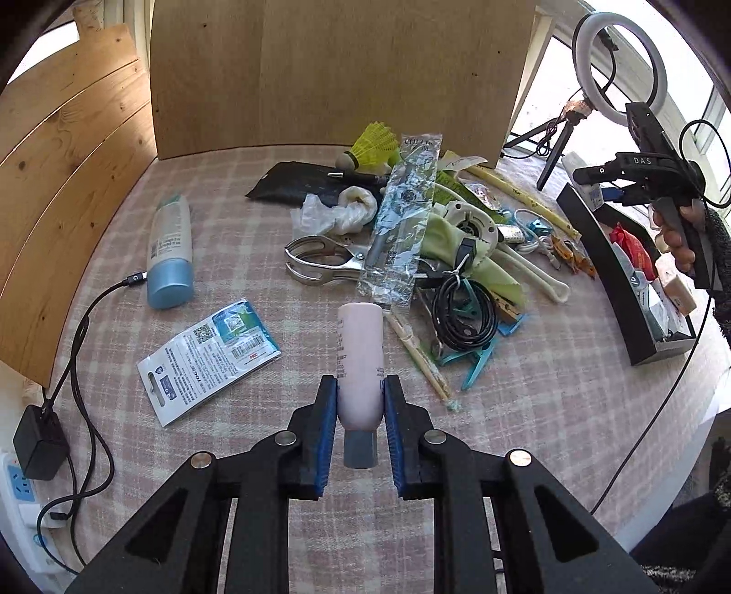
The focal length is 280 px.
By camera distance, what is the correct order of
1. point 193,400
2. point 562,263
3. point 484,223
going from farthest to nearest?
point 562,263
point 484,223
point 193,400

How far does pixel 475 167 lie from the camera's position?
1.195ft

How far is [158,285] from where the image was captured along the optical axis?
177 millimetres

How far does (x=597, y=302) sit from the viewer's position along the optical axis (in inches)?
11.13

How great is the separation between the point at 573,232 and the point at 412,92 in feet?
1.055

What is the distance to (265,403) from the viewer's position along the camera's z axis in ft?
0.575

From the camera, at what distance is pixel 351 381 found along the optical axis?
109 mm

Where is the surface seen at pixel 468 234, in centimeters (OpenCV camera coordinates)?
(9.3, -6.6, 22.9)

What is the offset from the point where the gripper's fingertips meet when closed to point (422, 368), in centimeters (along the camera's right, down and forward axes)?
(4.5, 0.9, 7.2)

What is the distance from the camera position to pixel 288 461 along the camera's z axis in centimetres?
7.0

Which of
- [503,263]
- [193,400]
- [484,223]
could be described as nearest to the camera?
[193,400]

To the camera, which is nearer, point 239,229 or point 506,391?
point 506,391

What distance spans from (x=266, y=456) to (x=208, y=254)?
21.9 centimetres

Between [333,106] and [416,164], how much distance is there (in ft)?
0.580

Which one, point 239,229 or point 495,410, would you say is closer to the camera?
point 495,410

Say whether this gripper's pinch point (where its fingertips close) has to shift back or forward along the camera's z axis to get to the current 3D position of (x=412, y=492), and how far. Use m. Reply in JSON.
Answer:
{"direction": "back", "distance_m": 0.067}

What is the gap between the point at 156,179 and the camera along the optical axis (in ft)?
0.921

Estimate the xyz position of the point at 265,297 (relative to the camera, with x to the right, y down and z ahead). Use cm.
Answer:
(-7.8, -1.0, 21.6)

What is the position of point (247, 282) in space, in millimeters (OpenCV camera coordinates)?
(-95, -23, 221)

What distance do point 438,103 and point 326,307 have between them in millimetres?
337

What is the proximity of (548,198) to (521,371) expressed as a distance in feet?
1.190

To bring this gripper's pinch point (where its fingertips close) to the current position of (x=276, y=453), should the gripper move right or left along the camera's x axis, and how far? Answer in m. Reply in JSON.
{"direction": "left", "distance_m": 0.024}

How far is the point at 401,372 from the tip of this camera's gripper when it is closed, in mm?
78

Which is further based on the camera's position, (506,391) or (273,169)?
(273,169)

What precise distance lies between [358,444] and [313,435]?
3.6cm

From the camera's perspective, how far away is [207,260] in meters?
0.226

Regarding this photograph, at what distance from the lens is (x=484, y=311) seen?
0.213 metres
